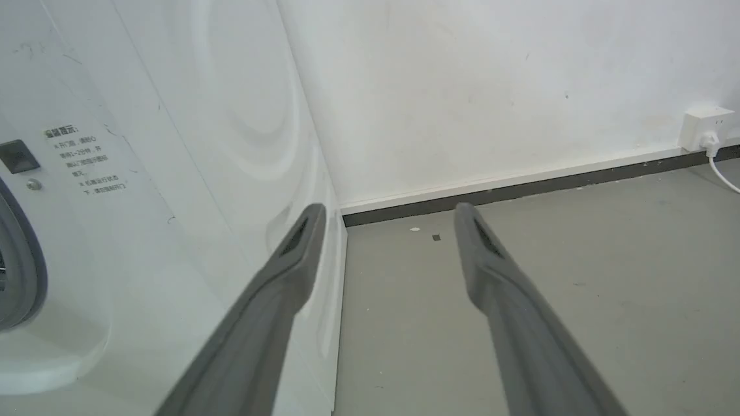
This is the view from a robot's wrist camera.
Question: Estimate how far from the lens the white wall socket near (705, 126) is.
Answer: I'd estimate 67.4 cm.

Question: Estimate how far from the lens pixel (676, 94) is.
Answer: I'd estimate 68.0 cm.

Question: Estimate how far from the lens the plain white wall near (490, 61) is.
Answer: I'd estimate 64.6 cm.

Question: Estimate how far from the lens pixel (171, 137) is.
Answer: I'd estimate 23.7 cm.

